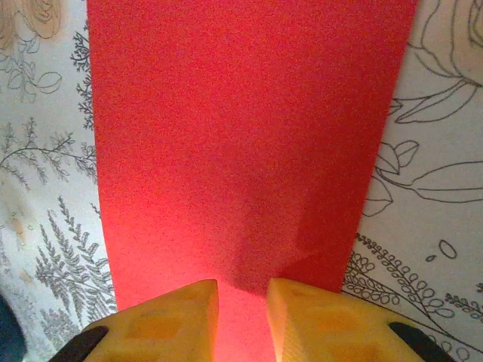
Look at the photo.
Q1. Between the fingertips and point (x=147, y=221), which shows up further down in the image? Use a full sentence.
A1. The fingertips are further down in the image.

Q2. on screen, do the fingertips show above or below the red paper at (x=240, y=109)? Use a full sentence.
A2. In the camera image, the fingertips are below the red paper at (x=240, y=109).

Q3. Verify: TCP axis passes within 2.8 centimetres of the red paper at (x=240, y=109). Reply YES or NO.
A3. NO

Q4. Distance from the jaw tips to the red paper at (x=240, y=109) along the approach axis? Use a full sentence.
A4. Moving straight along its axis, the tool tip reaches the level of the red paper at (x=240, y=109) after 1.0 centimetres.

